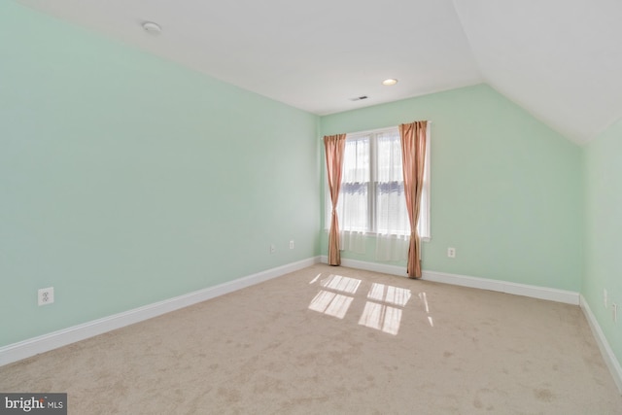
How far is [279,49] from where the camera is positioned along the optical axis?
2742mm

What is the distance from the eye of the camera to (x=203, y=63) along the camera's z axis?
10.1 ft

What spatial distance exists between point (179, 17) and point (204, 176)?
5.12 ft

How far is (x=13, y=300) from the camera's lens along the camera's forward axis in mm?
2092

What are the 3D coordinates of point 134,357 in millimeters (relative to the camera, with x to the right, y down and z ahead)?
(-1291, 1096, 2125)

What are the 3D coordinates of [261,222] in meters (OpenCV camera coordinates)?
(-0.68, 0.20, 4.05)

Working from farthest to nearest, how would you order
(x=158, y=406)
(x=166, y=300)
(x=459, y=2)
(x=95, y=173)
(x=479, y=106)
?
(x=479, y=106)
(x=166, y=300)
(x=95, y=173)
(x=459, y=2)
(x=158, y=406)

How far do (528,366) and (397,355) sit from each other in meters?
0.86

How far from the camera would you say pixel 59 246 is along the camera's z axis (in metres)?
2.30

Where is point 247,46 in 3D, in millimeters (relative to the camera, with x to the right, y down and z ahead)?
(-591, -1498, 2695)

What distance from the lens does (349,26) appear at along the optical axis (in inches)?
94.0

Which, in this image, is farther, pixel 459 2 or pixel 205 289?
pixel 205 289

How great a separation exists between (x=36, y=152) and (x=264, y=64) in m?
2.12

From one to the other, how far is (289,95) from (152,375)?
137 inches

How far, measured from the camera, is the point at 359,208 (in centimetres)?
466

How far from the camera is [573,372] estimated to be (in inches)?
75.2

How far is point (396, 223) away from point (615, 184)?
2.51m

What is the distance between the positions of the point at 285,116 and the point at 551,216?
3598 mm

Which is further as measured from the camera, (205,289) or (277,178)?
(277,178)

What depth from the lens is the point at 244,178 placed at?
12.5 ft

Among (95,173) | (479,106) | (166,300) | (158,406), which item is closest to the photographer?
(158,406)

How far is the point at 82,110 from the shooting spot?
2.42 meters

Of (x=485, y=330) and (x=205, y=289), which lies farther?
(x=205, y=289)
